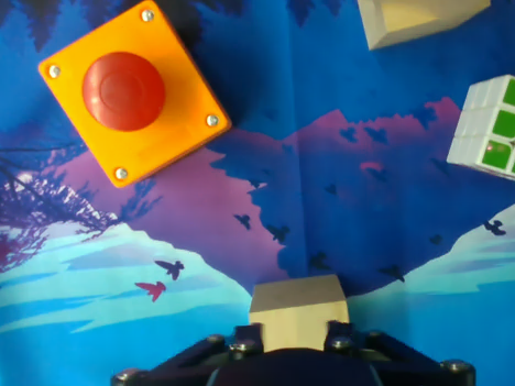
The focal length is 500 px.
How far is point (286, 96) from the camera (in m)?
0.336
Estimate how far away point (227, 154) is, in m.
0.338
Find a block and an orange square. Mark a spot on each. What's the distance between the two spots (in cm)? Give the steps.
Block: pixel (295, 304), depth ≈ 29.5 cm
Orange square: pixel (134, 153), depth ≈ 27.4 cm
Difference across the image ≈ 12.4 cm
Depth difference = 29.5 − 27.4 = 2.1 cm
Straight-line distance = √(difference across the image² + depth difference²) = √(12.4² + 2.1²) = 12.6 cm
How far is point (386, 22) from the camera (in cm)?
27.7
